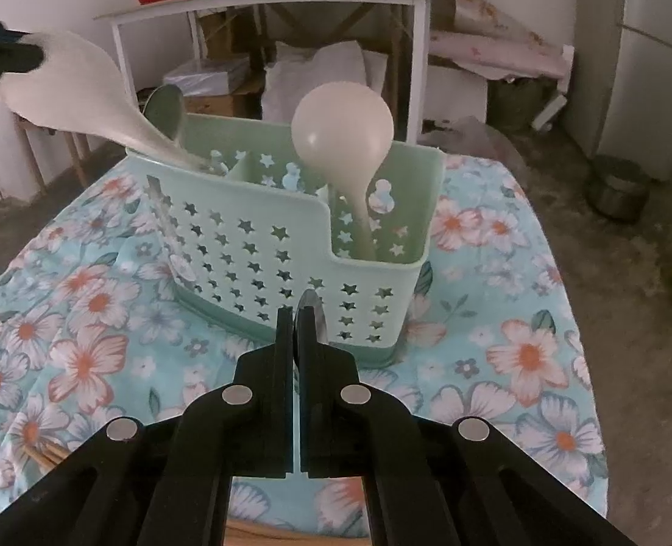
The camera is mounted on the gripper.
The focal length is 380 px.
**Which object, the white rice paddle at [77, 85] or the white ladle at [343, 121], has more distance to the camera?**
the white ladle

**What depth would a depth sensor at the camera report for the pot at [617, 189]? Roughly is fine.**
1.08 m

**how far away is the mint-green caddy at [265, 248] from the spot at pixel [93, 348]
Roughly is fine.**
0.16 m

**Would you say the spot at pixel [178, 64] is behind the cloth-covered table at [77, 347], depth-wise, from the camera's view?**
yep

